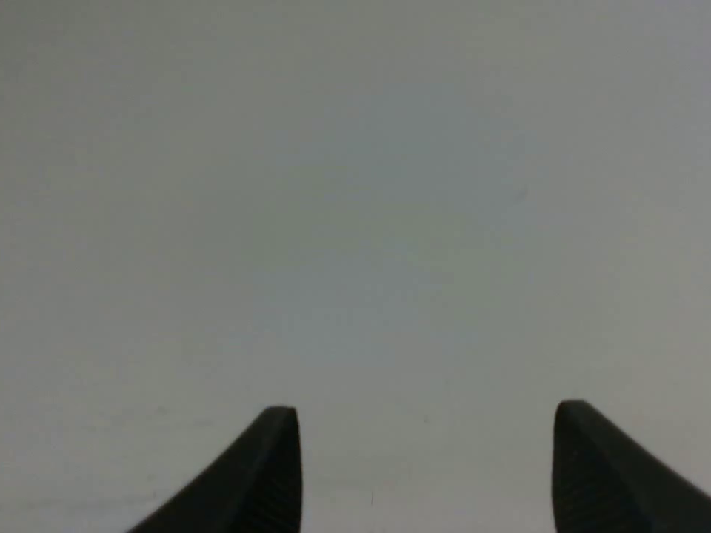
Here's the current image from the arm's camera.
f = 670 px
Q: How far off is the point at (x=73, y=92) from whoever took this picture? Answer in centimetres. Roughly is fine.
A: Its depth is about 84 centimetres.
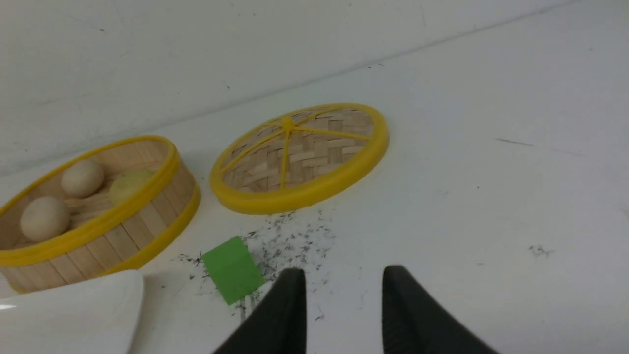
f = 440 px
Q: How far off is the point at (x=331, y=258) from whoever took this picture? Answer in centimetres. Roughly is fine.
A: Its depth is about 38 centimetres.
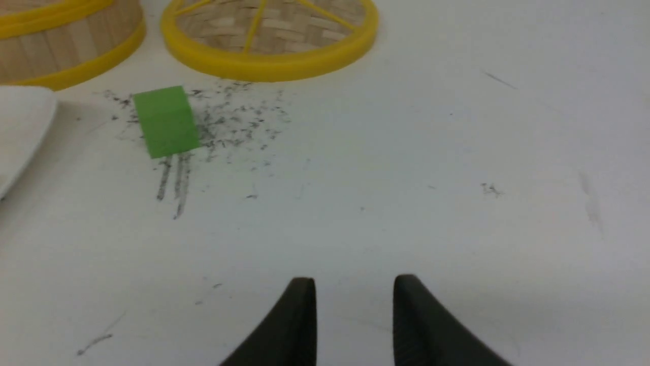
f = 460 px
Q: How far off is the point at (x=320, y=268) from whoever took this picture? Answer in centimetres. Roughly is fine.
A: Its depth is about 27 centimetres.
